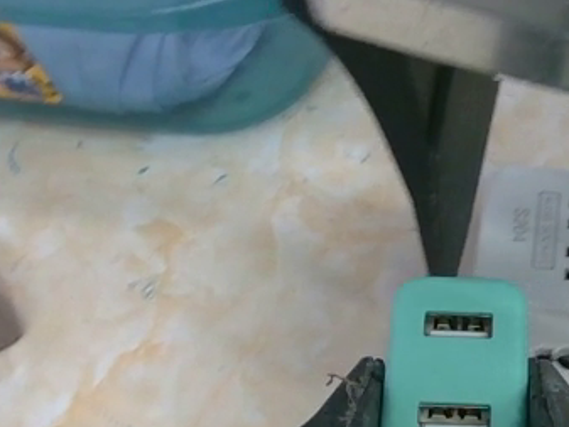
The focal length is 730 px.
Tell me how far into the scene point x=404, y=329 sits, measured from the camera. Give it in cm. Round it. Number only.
13
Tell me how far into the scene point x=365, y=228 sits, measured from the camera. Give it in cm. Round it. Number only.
29
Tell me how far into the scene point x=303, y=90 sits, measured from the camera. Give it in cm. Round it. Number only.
35
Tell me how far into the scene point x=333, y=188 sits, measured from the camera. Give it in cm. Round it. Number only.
31
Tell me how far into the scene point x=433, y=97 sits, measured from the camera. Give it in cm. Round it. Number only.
17
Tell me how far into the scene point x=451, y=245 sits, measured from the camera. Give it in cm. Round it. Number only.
22
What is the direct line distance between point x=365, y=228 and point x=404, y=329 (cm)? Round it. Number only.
16
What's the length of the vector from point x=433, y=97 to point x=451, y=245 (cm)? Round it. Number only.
6
